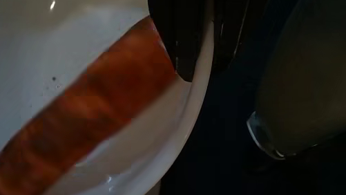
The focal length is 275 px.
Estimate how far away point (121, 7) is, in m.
0.147
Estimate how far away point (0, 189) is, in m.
0.120
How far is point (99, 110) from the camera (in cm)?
11.8
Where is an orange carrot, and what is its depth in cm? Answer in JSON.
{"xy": [85, 121], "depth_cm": 12.0}
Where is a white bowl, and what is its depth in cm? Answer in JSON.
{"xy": [58, 30], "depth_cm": 16.3}
